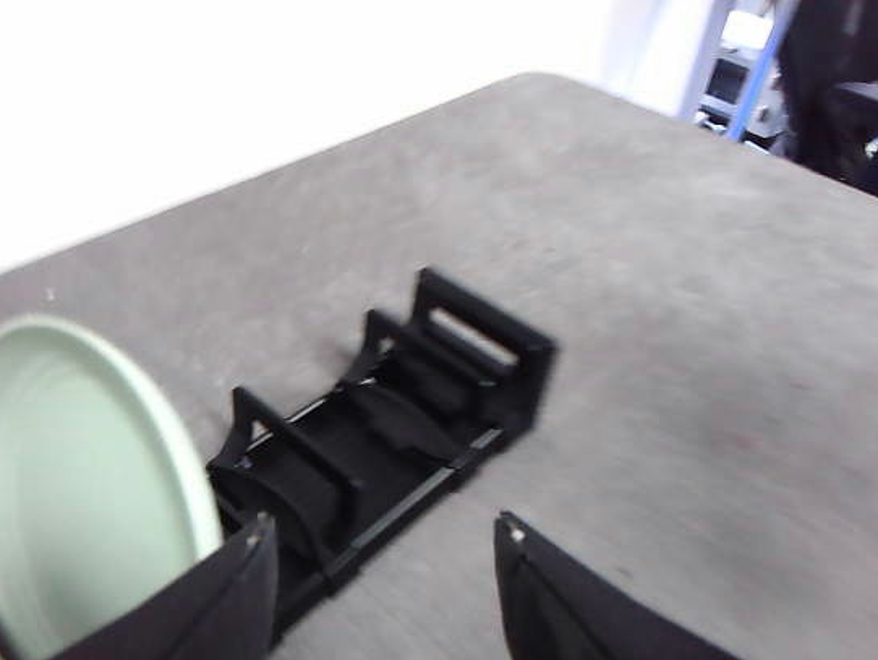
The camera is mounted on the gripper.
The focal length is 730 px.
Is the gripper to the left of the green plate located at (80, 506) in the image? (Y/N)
N.

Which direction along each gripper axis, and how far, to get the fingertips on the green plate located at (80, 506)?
Left 14.2 centimeters, then down 9.9 centimeters, then forward 18.8 centimeters.

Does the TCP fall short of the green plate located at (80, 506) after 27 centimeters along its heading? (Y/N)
N.

